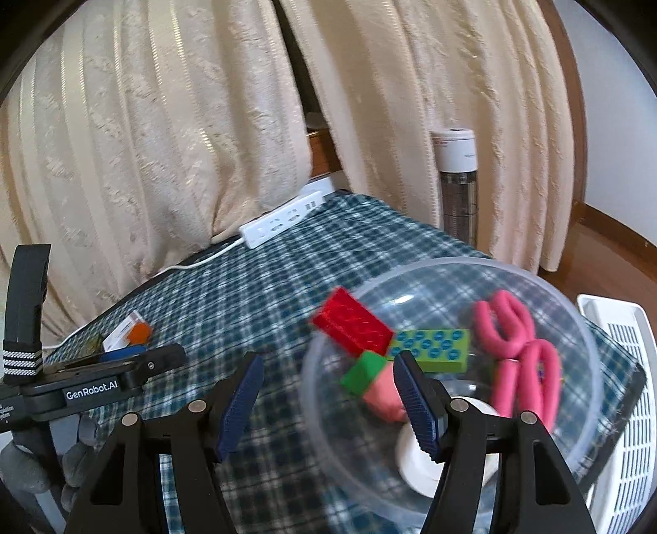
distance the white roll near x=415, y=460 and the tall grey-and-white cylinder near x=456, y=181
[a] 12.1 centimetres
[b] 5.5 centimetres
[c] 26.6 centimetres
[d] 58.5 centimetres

d

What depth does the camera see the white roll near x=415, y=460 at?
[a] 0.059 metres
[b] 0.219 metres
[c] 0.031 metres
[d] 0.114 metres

d

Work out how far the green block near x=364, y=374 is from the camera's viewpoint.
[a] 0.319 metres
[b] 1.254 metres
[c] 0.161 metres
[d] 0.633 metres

c

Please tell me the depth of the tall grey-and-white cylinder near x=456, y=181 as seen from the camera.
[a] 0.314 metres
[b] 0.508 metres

b

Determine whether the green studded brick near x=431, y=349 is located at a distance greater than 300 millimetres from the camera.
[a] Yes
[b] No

b

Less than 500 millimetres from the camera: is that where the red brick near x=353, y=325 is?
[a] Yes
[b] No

a

